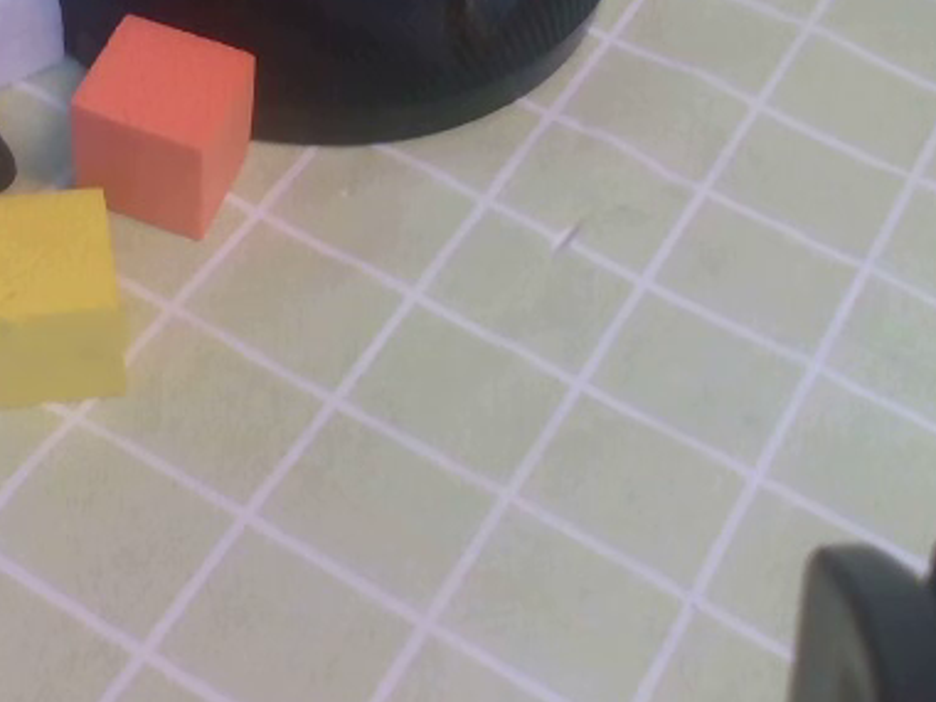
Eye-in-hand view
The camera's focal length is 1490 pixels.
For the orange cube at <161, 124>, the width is 0.050 meters.
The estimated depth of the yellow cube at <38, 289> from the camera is 0.338 meters.
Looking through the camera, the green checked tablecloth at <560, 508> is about 0.360 meters away.
